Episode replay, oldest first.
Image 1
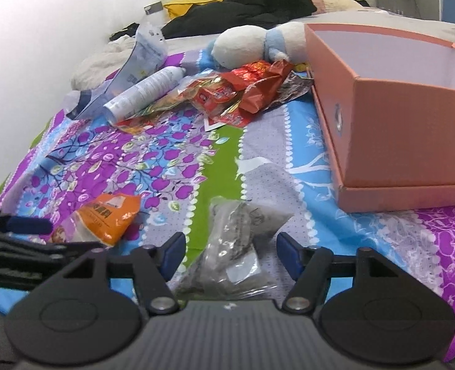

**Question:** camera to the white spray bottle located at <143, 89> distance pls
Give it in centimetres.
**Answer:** 44.2 centimeters.

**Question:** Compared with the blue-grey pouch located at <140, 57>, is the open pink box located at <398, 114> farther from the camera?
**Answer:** Nope.

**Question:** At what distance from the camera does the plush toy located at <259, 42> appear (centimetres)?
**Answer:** 40.5 centimeters.

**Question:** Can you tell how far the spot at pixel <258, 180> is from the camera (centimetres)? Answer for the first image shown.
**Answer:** 23.5 centimeters.

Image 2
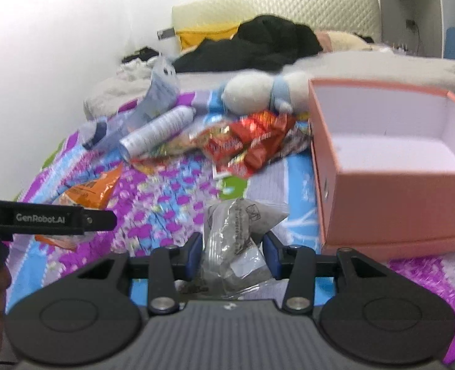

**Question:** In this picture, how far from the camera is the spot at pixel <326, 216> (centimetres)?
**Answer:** 21.1 centimeters.

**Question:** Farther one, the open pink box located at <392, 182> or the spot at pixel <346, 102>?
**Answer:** The spot at pixel <346, 102>.

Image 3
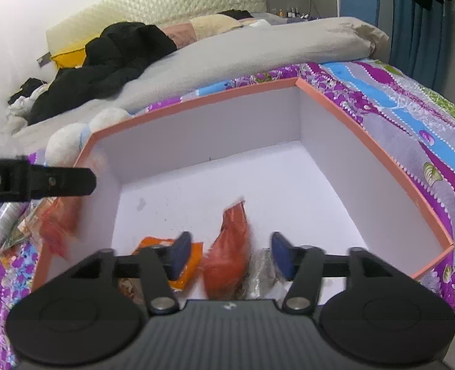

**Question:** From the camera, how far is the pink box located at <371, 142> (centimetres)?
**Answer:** 18.9 centimeters.

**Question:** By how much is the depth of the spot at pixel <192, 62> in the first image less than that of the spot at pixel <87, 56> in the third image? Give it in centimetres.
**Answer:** 17.9 centimeters.

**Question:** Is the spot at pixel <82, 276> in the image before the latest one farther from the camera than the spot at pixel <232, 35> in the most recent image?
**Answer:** Nope.

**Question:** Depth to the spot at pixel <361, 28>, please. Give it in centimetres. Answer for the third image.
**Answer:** 61.8 centimeters.

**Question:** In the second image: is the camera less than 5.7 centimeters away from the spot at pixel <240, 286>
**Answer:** Nope.

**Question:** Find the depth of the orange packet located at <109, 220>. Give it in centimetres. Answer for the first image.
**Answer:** 20.0 centimeters.

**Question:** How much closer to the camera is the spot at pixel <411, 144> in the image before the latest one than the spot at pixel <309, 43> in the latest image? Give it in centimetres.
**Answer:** 23.0 centimeters.

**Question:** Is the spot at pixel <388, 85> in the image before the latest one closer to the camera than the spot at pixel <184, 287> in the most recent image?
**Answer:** Nope.

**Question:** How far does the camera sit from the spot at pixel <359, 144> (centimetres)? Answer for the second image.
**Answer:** 39.1 centimeters.

